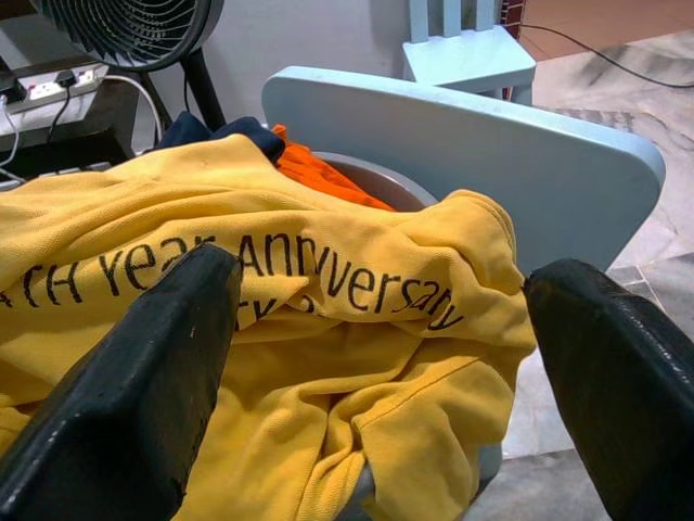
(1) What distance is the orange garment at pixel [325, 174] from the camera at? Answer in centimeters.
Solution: 37.9 cm.
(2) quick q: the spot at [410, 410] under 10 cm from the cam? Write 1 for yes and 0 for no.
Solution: 0
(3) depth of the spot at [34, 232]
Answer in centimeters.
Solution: 22.9 cm.
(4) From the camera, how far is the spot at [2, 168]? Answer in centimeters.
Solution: 87.1 cm.
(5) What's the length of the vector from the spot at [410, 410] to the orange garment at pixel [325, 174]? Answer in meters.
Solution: 0.213 m.
